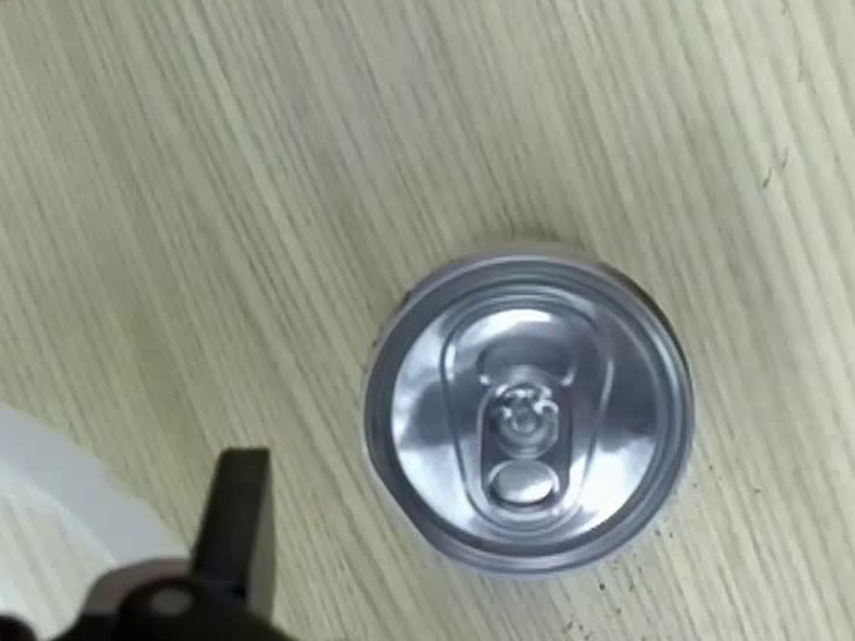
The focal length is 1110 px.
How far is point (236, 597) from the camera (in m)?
0.120
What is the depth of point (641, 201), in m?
0.277
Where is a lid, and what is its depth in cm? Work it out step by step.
Location: (526, 375)
Opposite edges: (366, 410), (690, 410)
Apparent size = 690 - 366 = 324 px
True size ~ 5.3 cm
Depth = focal length * true size / apparent size = 1110 * 5.3 / 324 = 18.2 cm
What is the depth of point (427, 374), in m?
0.185
